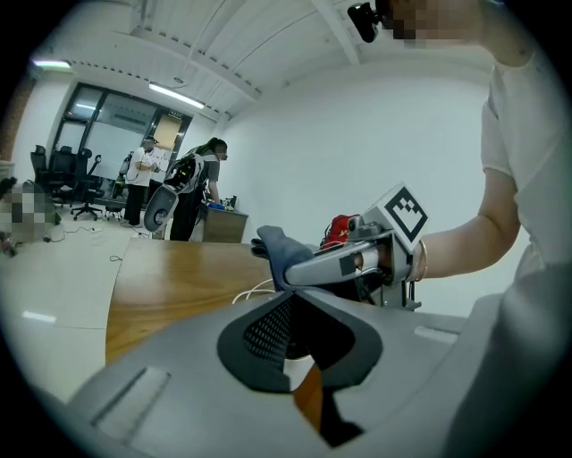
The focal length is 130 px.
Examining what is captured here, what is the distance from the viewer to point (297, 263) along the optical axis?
150 millimetres

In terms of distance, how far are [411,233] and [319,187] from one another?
97.8cm

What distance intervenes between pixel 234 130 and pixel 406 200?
3.084 m

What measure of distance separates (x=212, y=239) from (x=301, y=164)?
45.68 inches

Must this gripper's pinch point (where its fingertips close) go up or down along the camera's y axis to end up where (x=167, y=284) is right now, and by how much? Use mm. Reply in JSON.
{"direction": "down", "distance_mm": 52}

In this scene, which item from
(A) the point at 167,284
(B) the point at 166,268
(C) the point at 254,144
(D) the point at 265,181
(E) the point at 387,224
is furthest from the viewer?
(C) the point at 254,144

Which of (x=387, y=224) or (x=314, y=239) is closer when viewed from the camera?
(x=387, y=224)

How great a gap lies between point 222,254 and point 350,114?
1384 millimetres

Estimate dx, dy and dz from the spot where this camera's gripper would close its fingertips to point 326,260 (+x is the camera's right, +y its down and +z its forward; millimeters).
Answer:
(30, -20, 20)

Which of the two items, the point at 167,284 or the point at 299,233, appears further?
the point at 299,233

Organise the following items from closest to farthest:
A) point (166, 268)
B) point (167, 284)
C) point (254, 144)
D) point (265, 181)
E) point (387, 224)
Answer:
1. point (387, 224)
2. point (167, 284)
3. point (166, 268)
4. point (265, 181)
5. point (254, 144)

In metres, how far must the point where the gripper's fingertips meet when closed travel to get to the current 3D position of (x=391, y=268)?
0.102

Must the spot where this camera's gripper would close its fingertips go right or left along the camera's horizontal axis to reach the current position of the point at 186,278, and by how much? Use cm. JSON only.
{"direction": "left", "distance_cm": 21.7}

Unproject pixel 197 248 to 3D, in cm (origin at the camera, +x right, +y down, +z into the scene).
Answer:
(-28.2, 6.5, 36.6)

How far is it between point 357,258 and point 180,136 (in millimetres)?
4182

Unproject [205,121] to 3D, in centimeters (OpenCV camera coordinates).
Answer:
(-210.3, -266.6, 254.5)

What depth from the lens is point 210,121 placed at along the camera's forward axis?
263.6cm

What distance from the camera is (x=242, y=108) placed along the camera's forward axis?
2252mm

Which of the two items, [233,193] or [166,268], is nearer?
[166,268]

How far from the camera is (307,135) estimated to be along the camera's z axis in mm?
1162

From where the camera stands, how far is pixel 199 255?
0.335 metres

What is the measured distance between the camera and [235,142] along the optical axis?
2086mm

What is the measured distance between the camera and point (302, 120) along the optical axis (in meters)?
1.215

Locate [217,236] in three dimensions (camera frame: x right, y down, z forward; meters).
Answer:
(-0.752, 0.100, 1.326)

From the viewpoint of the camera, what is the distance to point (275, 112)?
1.515 metres

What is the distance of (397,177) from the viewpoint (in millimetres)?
698

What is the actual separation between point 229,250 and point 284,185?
0.970m
